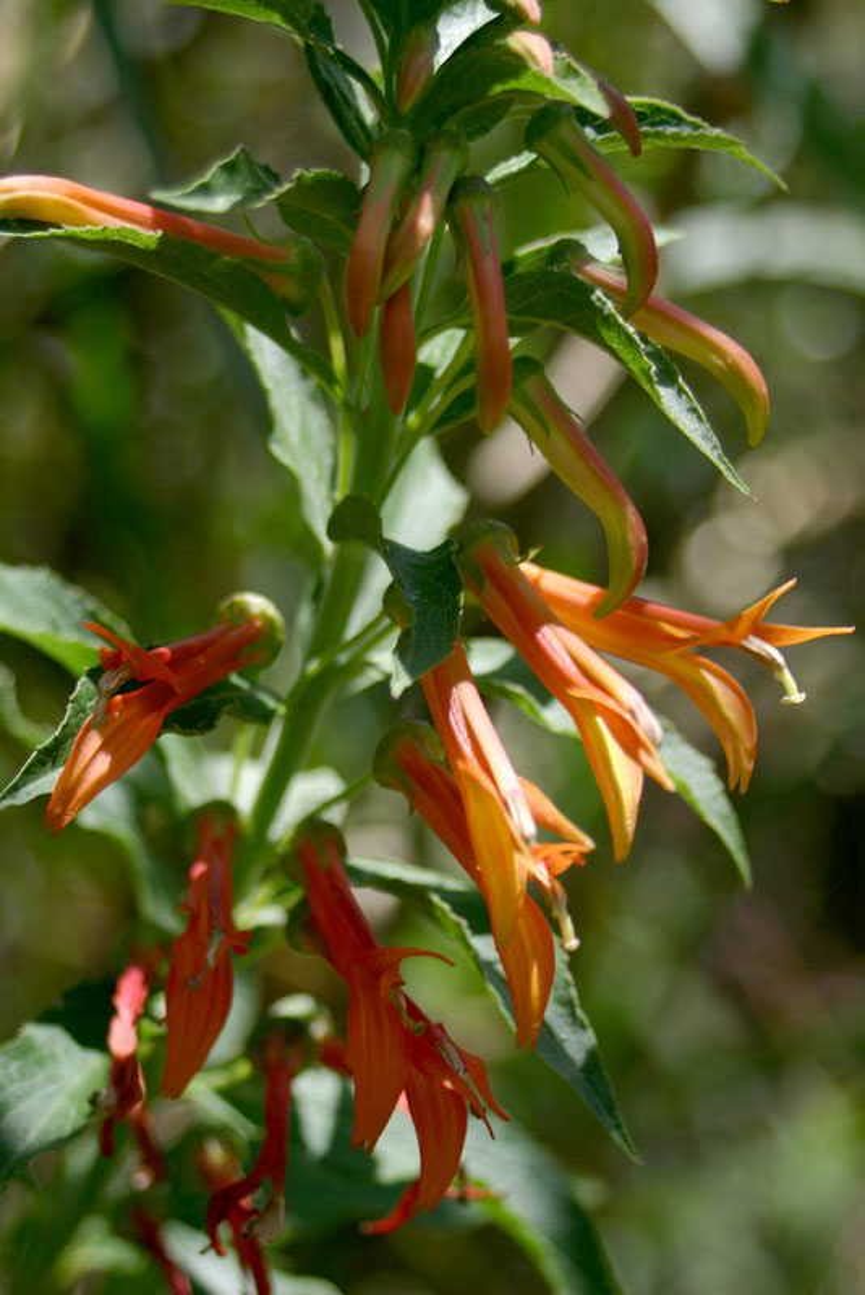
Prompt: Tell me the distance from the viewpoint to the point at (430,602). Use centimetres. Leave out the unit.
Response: 18.3

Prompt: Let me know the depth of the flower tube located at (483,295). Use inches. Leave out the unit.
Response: 7.4

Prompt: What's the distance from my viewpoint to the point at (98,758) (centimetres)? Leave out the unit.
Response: 18.5

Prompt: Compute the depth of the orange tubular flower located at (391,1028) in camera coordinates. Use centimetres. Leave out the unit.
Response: 19.2

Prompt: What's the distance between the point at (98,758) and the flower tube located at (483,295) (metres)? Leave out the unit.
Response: 0.057

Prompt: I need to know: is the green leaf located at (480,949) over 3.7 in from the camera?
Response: yes

